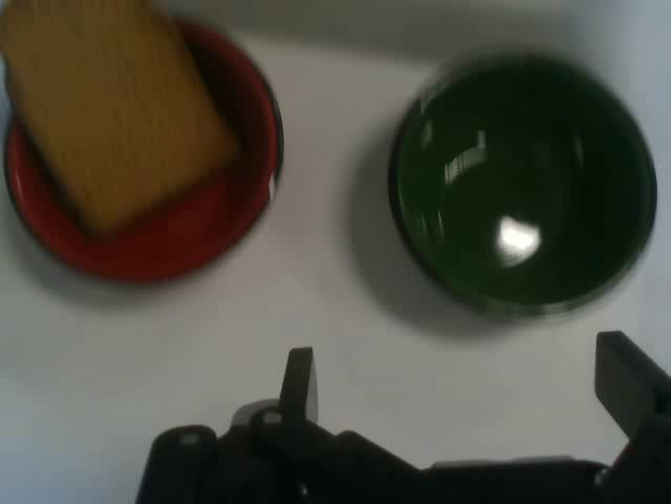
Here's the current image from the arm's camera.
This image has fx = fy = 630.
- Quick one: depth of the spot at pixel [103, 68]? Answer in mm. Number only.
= 330
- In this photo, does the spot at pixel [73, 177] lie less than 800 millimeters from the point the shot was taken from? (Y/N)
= Y
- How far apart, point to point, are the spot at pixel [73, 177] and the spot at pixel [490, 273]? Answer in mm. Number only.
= 239
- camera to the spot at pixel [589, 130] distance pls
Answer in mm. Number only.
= 370
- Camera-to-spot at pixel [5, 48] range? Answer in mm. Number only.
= 320
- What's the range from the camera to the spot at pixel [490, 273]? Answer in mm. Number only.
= 380
